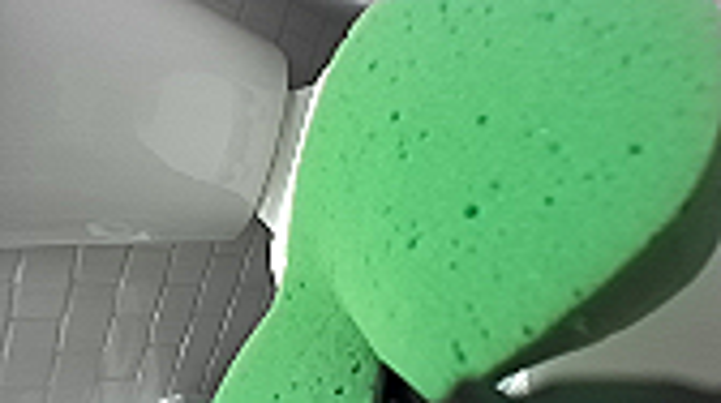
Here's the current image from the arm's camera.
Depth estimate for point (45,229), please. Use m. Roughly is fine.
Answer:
The estimated depth of point (45,229) from the camera is 0.45m.
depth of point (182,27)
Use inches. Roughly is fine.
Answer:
Looking through the camera, point (182,27) is about 18in away.
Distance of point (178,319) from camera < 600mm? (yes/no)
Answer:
no
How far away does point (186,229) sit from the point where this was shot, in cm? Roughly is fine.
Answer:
The distance between the lens and point (186,229) is 56cm.
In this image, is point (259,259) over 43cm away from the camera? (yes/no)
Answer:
yes
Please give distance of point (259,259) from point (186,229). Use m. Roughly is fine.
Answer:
Between point (259,259) and point (186,229), the distance is 0.34m.
